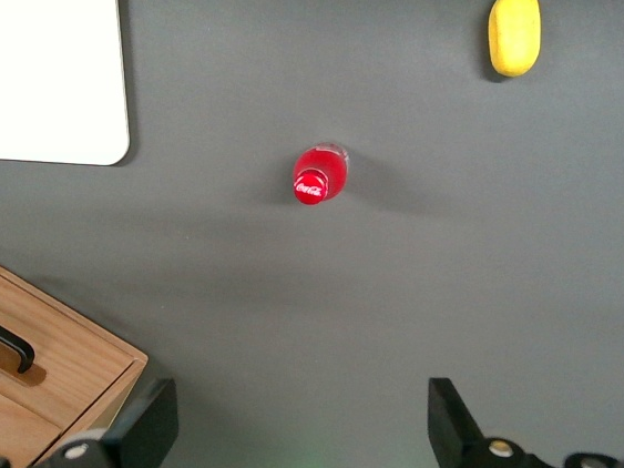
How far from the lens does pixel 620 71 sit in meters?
0.46

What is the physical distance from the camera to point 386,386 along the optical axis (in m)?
0.59

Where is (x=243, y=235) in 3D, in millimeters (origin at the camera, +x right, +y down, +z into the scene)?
(-88, 2, 554)

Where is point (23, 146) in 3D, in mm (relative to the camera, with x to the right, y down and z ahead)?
(-366, -111, 550)

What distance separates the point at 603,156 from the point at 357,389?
430 millimetres

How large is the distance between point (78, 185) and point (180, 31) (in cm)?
23.7

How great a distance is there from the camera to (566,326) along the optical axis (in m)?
0.54

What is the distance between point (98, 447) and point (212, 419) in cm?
59.4

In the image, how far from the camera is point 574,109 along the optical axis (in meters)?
0.47

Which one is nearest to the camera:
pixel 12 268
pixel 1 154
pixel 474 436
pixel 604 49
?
pixel 474 436

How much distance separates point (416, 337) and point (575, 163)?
0.29 meters

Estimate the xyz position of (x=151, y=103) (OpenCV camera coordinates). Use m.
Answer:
(-0.194, -0.157, 0.520)

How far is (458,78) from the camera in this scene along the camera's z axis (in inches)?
18.76

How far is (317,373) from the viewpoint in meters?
0.60

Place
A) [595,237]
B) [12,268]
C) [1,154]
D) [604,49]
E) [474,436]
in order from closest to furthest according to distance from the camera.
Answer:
[474,436] → [604,49] → [595,237] → [1,154] → [12,268]

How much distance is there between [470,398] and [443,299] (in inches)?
6.21

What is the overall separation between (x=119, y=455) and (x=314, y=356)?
1.650 ft

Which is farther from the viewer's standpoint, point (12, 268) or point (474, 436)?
point (12, 268)

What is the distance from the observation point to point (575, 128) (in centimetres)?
47.8

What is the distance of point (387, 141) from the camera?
503 mm

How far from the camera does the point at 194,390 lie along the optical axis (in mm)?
629
